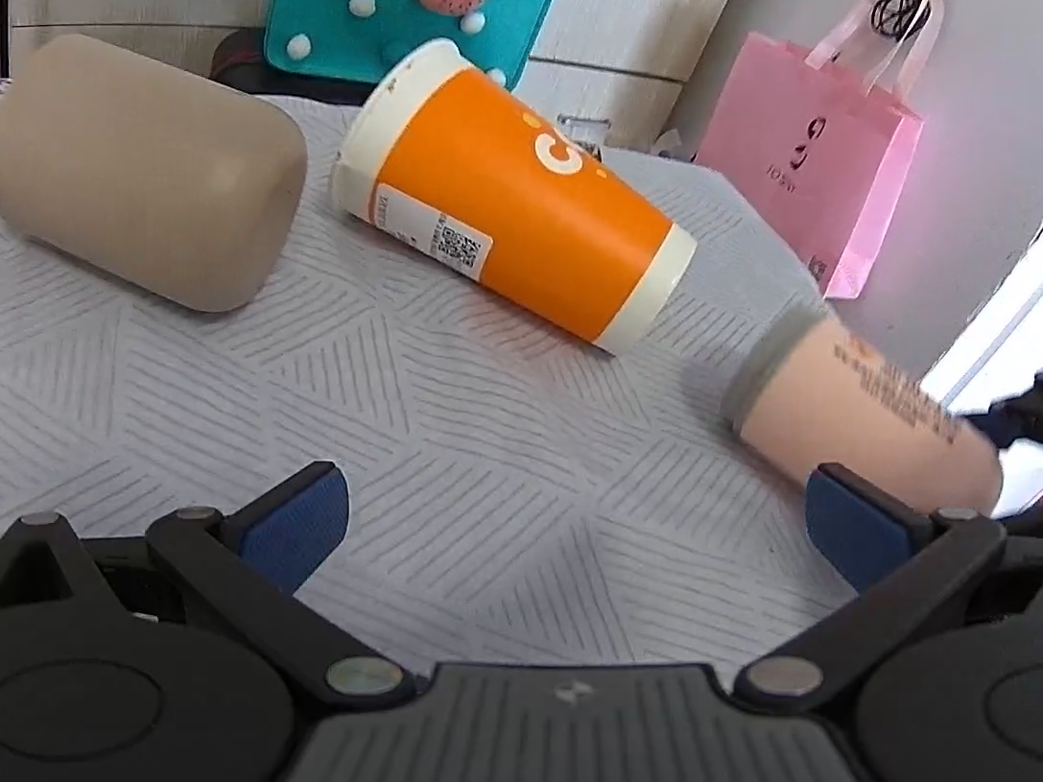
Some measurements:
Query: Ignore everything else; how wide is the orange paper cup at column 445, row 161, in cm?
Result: Approximately 6.7 cm
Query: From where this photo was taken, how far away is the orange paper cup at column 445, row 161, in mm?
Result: Approximately 261 mm
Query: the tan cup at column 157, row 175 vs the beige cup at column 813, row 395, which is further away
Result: The beige cup
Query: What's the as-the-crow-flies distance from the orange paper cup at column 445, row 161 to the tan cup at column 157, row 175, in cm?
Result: Approximately 10.7 cm
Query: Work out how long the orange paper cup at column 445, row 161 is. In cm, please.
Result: Approximately 13.7 cm
